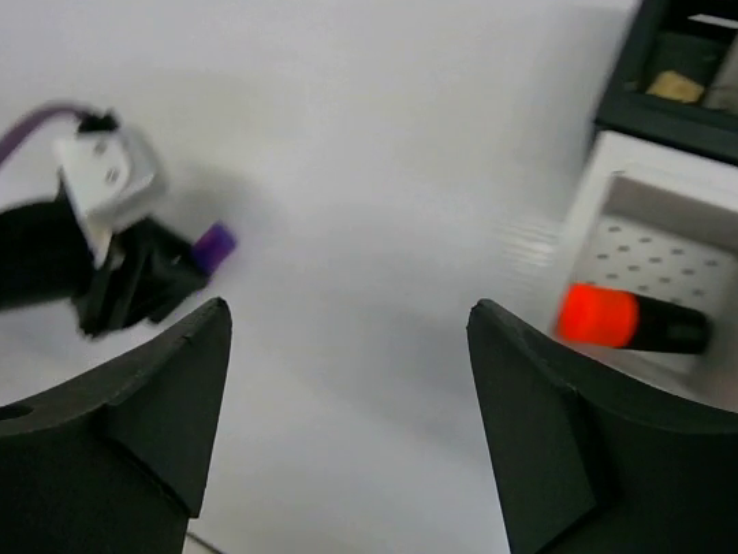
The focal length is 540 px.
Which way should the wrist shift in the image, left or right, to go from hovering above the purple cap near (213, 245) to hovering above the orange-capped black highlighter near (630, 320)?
right

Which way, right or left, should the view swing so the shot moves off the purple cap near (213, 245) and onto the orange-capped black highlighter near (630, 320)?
right

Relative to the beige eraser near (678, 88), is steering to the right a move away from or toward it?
toward

